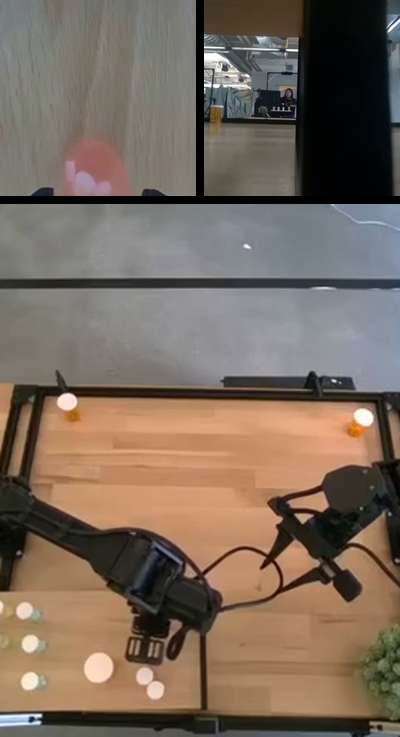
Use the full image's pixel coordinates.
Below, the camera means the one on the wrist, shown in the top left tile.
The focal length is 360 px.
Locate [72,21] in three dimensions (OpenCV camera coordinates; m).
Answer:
(-0.009, -0.026, 0.127)

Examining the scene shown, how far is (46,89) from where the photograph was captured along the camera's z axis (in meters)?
0.129

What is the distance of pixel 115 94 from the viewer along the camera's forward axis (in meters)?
0.135

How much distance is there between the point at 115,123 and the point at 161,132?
0.062 feet

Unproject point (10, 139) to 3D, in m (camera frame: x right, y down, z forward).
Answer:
(-0.032, 0.015, 0.130)

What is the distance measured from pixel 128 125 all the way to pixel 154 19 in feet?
0.128

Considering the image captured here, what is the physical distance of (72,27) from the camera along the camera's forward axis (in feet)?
0.418

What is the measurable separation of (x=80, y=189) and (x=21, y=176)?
0.023 m

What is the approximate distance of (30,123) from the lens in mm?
131

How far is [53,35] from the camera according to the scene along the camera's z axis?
12.7 centimetres

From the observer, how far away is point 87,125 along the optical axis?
13.5 cm

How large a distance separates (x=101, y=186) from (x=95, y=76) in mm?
40

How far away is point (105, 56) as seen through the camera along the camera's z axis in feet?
0.432

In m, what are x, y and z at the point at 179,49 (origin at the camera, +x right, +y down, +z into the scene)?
(0.029, -0.017, 0.137)

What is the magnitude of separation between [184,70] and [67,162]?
0.055 m

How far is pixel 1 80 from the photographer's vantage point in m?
0.126

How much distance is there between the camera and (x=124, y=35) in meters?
0.132
